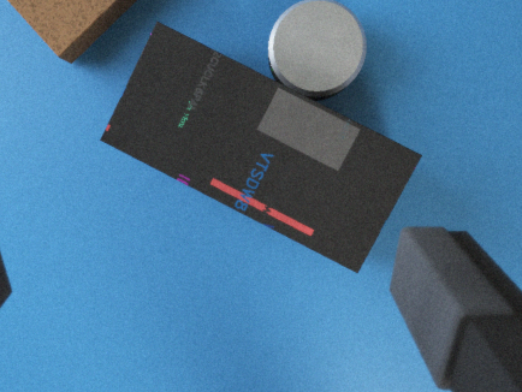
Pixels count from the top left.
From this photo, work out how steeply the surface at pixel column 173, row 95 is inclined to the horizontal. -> 0 degrees.
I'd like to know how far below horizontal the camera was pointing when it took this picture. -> 85 degrees.
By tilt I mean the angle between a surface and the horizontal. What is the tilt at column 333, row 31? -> 0 degrees.
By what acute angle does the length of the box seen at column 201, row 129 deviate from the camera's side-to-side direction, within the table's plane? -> 27 degrees.
